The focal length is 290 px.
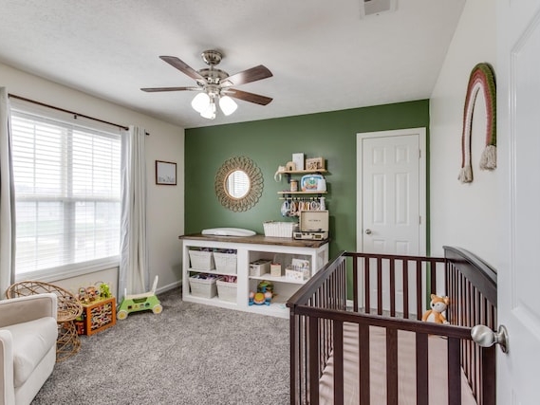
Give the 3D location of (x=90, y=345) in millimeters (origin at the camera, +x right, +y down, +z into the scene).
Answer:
(-1555, 1241, 2483)

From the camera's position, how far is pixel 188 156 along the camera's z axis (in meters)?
4.44

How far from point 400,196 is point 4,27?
364cm

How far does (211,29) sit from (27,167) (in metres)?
2.09

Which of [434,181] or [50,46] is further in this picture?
[434,181]

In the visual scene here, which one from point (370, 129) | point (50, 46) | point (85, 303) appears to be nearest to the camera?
point (50, 46)

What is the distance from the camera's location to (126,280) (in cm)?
337

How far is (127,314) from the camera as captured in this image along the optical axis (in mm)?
3118

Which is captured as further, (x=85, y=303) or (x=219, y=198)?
(x=219, y=198)

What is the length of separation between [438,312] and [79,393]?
7.73ft

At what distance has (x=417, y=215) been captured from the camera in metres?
3.17

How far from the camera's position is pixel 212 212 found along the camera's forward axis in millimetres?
4270

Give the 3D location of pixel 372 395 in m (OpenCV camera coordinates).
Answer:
(0.44, 0.82, 1.23)

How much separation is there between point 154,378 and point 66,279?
157cm

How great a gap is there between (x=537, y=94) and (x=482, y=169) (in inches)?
33.7

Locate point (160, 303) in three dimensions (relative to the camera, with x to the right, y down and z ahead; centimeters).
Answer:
(-136, 125, 358)

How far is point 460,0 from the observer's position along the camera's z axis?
1593mm

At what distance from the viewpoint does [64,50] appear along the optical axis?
6.99ft

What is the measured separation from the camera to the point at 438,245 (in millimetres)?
2672

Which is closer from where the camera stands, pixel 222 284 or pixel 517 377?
pixel 517 377

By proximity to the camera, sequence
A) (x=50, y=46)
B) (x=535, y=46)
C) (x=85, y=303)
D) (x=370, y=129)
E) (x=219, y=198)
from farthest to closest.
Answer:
(x=219, y=198)
(x=370, y=129)
(x=85, y=303)
(x=50, y=46)
(x=535, y=46)

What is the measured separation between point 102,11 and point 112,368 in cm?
242

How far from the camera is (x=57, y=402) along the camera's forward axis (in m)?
1.78
